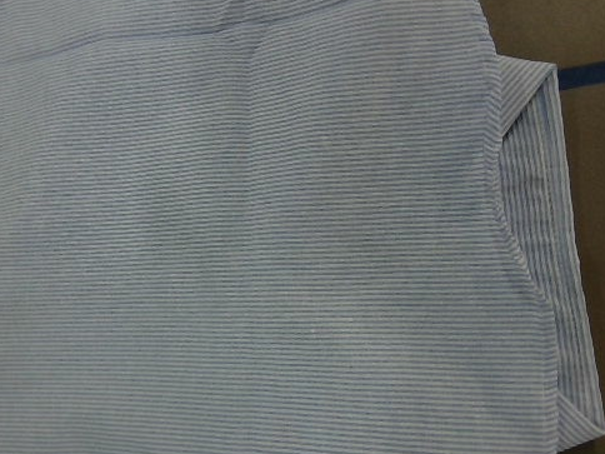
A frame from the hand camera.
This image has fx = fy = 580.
farther from camera: the spot at pixel x=264, y=6 or the spot at pixel x=586, y=15?
The spot at pixel x=264, y=6 is farther.
Need depth of the spot at pixel x=570, y=59 from the camera.
It's roughly 0.270m from the lens.
The spot at pixel x=71, y=14 or the spot at pixel x=269, y=367, farther from camera?
The spot at pixel x=71, y=14 is further away.
Looking at this photo, what's the depth of the spot at pixel x=500, y=103?
0.264m, roughly.
Report the depth value at the spot at pixel x=406, y=21.
Looks like 0.283m.
